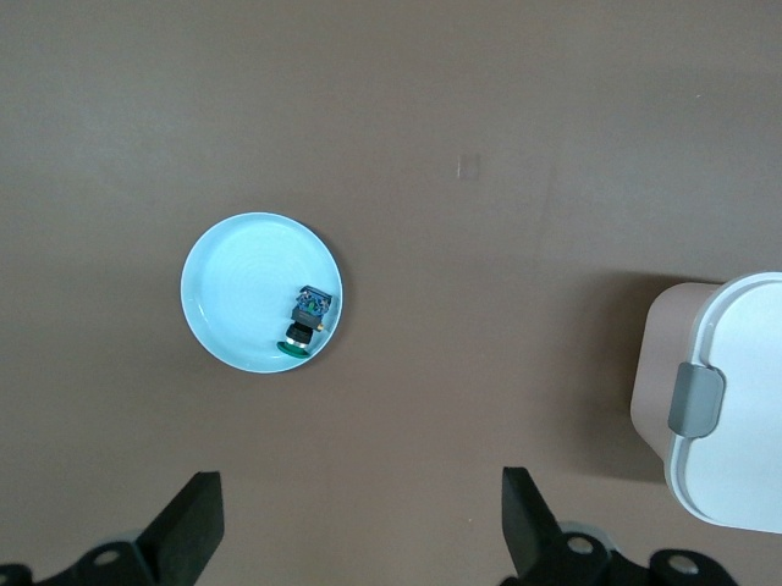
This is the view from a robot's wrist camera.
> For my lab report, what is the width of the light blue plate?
18.3 cm
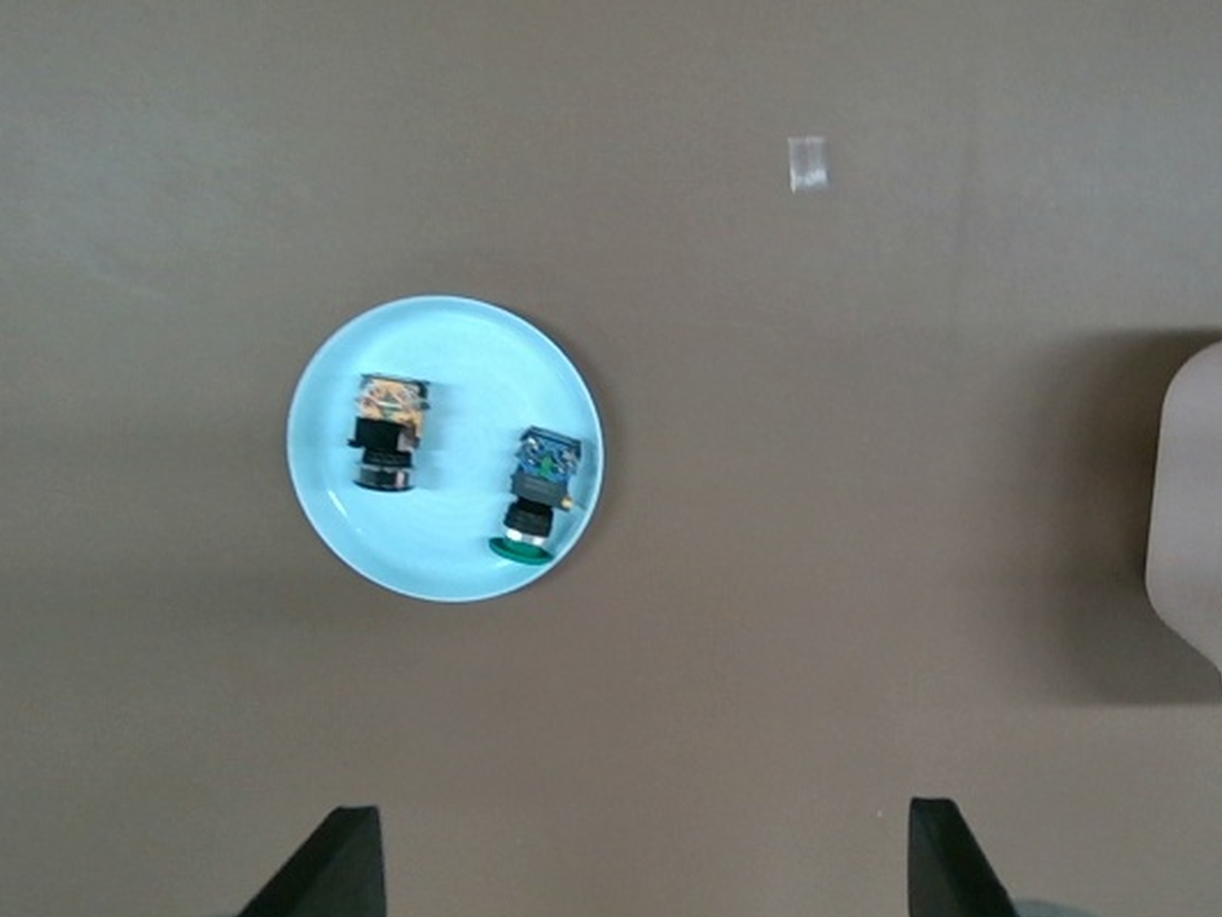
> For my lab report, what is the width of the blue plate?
18.6 cm
